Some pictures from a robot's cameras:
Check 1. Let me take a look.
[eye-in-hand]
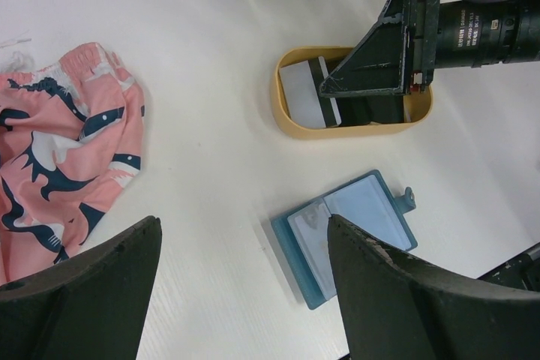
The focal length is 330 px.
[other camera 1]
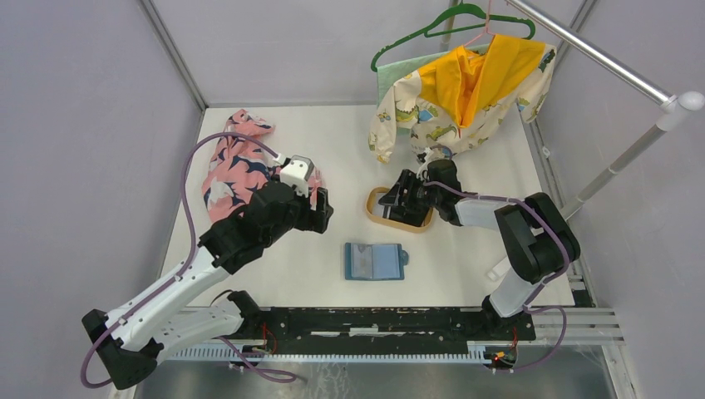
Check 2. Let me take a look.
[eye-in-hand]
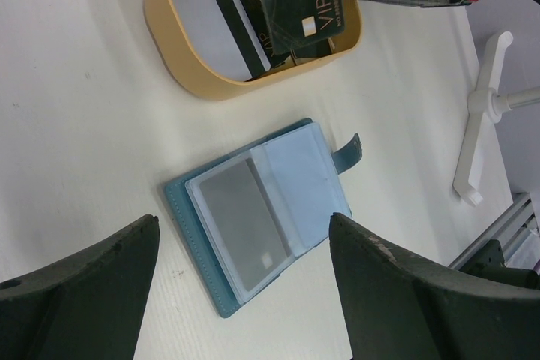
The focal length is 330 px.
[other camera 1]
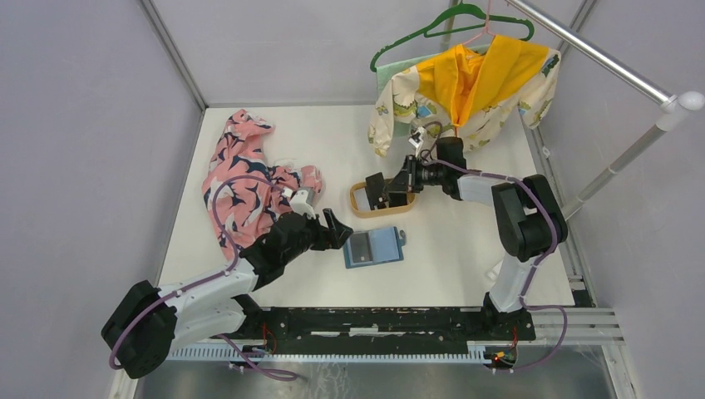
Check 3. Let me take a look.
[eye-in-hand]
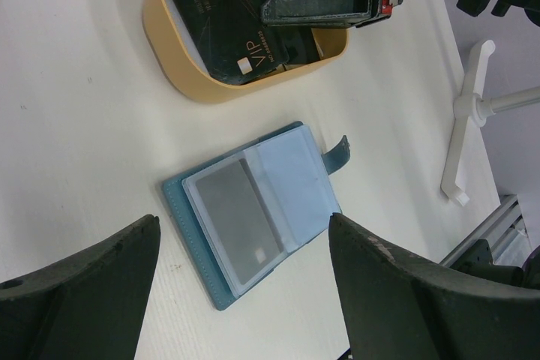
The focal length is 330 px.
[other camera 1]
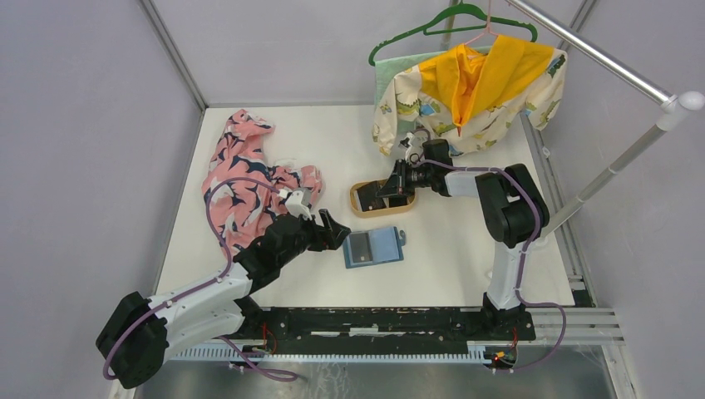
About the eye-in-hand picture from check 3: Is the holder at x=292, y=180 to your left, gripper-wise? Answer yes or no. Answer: no
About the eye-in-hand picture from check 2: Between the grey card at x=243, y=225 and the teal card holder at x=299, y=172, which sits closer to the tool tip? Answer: the grey card
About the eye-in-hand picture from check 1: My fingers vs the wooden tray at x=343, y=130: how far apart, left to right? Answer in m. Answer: 0.114m to the right
